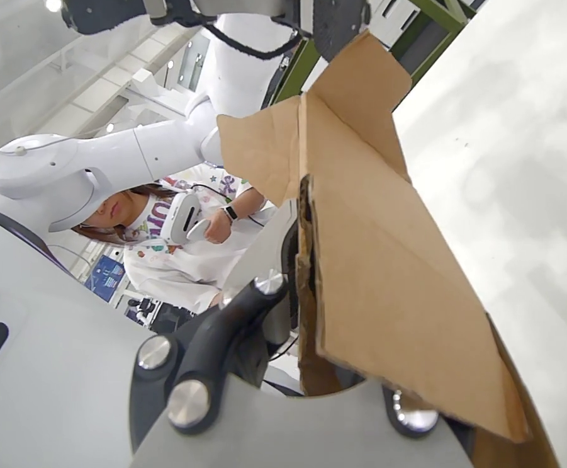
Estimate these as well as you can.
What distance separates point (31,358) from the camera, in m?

0.334

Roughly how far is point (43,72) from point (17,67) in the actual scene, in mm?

378

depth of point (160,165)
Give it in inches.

18.7

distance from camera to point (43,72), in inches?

165.6

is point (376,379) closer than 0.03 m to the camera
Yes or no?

no

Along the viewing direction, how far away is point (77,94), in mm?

4879

